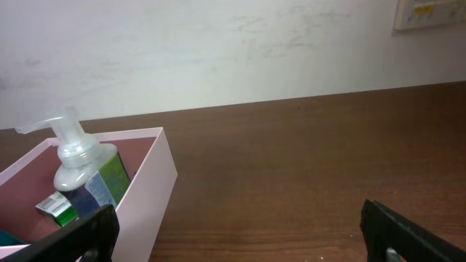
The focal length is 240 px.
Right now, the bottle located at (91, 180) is 223 mm from the gripper tips.
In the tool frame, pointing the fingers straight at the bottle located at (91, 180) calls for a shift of 154 mm left and 86 mm down.
